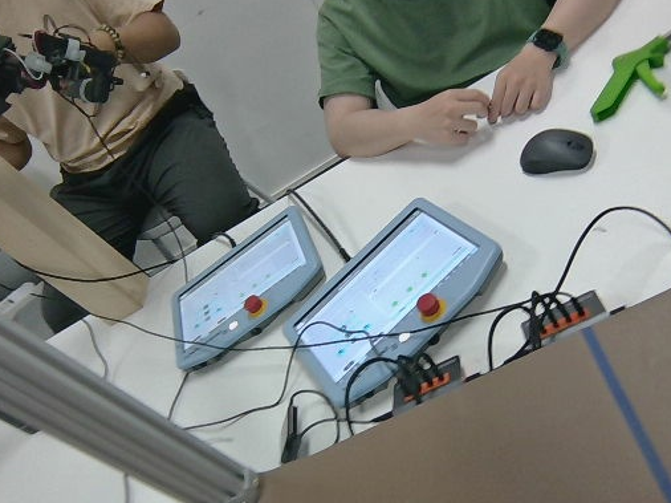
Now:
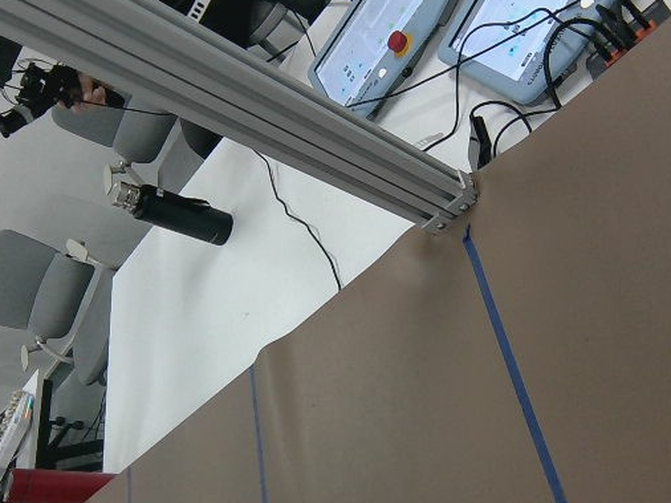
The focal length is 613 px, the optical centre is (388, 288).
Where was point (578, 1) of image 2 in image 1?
[398, 334]
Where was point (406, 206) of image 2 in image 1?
[185, 495]
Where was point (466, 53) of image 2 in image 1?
[304, 339]
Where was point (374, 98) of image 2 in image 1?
[219, 346]
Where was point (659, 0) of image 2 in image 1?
[456, 357]
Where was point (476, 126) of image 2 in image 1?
[290, 414]
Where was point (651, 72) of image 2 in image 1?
[419, 436]
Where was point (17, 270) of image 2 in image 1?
out of view
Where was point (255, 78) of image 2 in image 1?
[48, 376]
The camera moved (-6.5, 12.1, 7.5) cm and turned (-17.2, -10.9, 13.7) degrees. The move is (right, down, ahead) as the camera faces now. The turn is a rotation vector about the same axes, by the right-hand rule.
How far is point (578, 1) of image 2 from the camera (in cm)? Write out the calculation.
Same point in image 1: (398, 334)
Lens distortion: small
Without the rotation = (398, 334) rotated by (17.2, 10.9, -13.7) degrees = (506, 129)
Parallax in y = 129 - 1 = 128 px
Pixels from centre = 129 - 288 = -159 px
Depth = (focal length · move down - pixels from centre · move ahead) / parallax = (613 · 12.1 - (-159) · 7.5) / 128 = (7417.3 - (-1192.5)) / 128 = 8609.8 / 128 = 67.3 cm
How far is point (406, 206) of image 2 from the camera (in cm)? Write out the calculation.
Same point in image 1: (185, 495)
Lens distortion: small
Without the rotation = (185, 495) rotated by (17.2, 10.9, -13.7) degrees = (344, 325)
Parallax in y = 325 - 206 = 119 px
Pixels from centre = 325 - 288 = 37 px
Depth = (focal length · move down - pixels from centre · move ahead) / parallax = (613 · 12.1 - 37 · 7.5) / 119 = (7417.3 - 277.5) / 119 = 7139.8 / 119 = 60.0 cm
